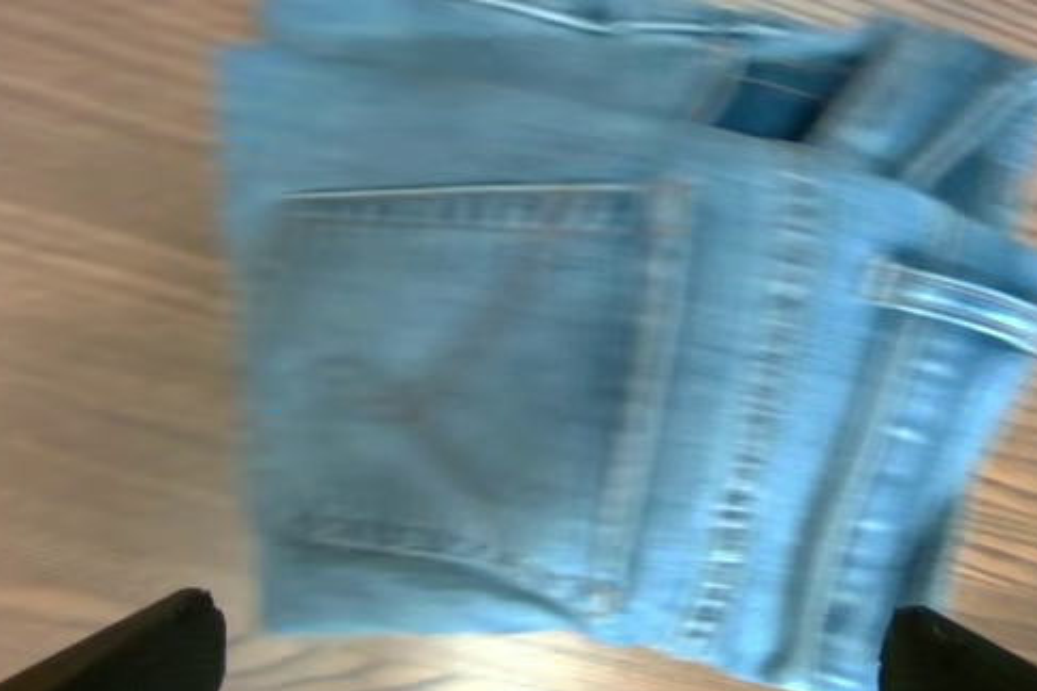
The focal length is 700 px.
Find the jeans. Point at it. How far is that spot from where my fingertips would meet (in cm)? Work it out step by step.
Where the fingertips would meet: pixel (550, 630), depth ≈ 9.5 cm
Jeans: pixel (647, 291), depth ≈ 26.7 cm
Ahead = object depth − fingertip depth = 26.7 − 9.5 = 17.2 cm
Right of the fingertips ≈ 3.6 cm
Down from the fingertips ≈ -7.0 cm
Total distance = √(ahead² + right² + down²) = √(17.2² + 3.6² + (-7.0)²) = 18.9 cm
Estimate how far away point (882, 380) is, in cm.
28.4
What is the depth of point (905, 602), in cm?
31.6
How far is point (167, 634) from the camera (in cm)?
8.3
